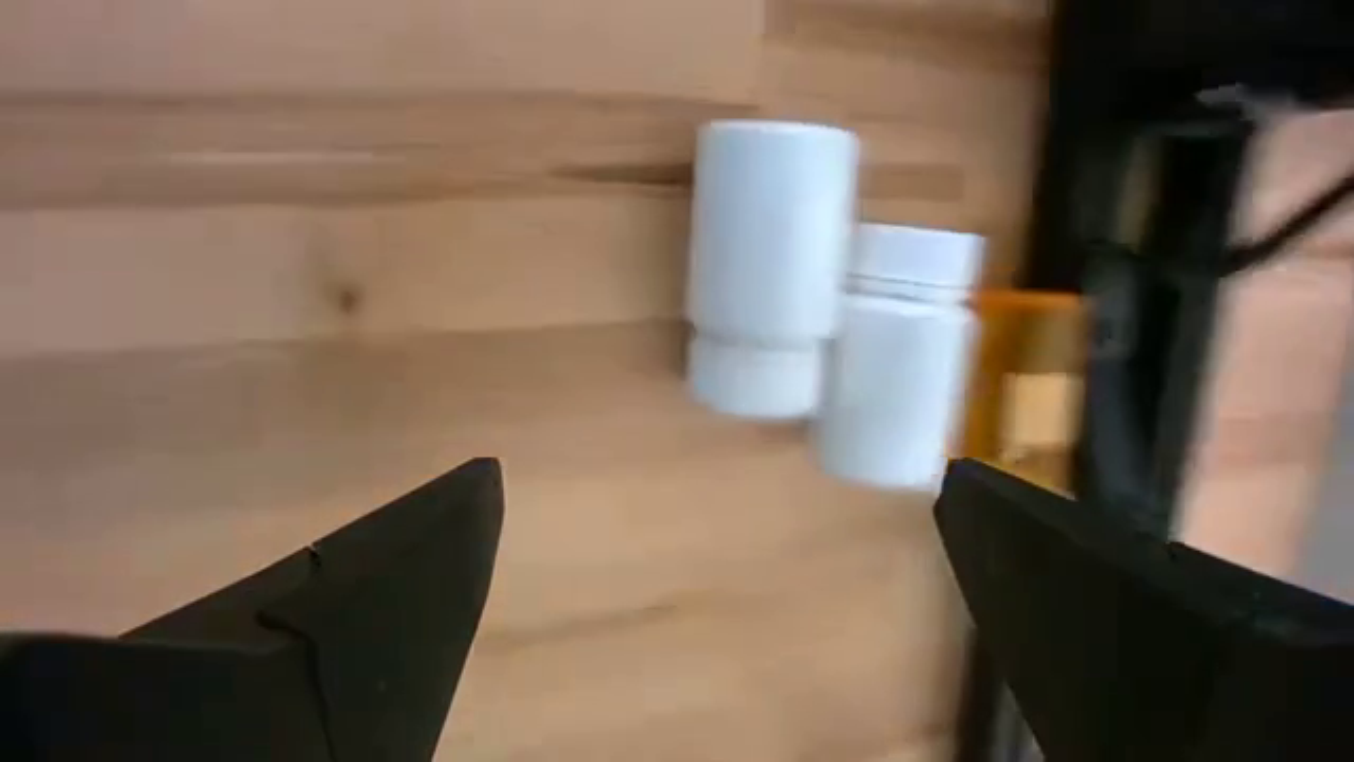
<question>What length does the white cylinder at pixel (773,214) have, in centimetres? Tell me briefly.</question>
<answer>About 8.1 cm, I think.</answer>
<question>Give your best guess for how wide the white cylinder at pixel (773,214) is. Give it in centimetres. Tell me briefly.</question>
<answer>Somewhere near 4.2 cm.</answer>
